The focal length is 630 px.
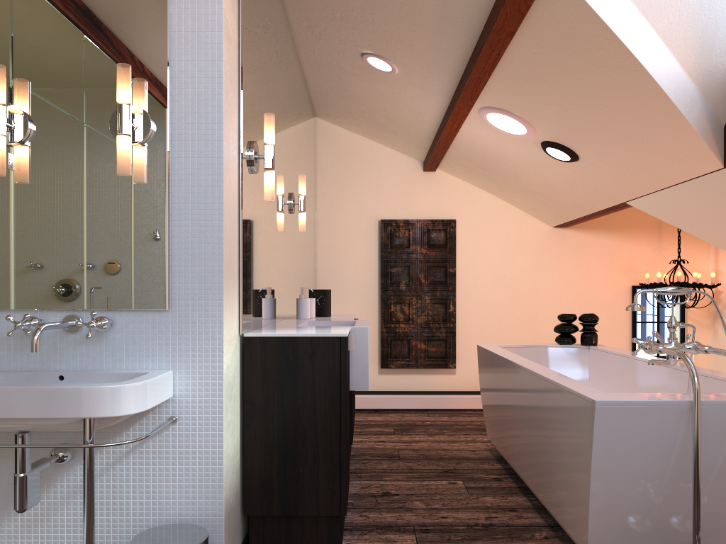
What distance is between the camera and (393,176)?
5.44m

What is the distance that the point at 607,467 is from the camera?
2.03 metres

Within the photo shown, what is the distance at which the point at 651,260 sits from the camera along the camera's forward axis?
541 centimetres

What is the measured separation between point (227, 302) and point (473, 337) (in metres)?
3.69

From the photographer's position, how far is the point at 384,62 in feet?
11.7

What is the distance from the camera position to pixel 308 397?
7.27 ft

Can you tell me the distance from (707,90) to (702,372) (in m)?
1.20

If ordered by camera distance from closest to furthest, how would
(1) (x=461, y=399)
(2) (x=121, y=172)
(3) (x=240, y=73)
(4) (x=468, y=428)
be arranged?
(2) (x=121, y=172) → (3) (x=240, y=73) → (4) (x=468, y=428) → (1) (x=461, y=399)

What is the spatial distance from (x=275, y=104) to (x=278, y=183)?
0.37 metres

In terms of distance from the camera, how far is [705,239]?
11.1ft

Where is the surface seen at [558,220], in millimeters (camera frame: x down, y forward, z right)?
(-623, 5117, 1591)

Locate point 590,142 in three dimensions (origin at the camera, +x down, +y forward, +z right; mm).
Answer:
(-825, 3337, 1207)

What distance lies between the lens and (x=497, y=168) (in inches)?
182

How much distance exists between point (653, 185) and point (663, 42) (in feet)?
3.54

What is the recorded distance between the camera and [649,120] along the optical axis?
2.79 m

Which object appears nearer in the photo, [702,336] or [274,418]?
[274,418]

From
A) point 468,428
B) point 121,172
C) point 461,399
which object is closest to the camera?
point 121,172

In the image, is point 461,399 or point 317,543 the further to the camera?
point 461,399

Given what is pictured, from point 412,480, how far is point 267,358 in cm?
147

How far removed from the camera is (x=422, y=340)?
211 inches

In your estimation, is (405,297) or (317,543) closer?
(317,543)

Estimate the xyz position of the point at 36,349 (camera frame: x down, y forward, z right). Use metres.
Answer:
(0.14, 1.73, -0.90)

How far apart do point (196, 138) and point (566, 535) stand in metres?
2.10
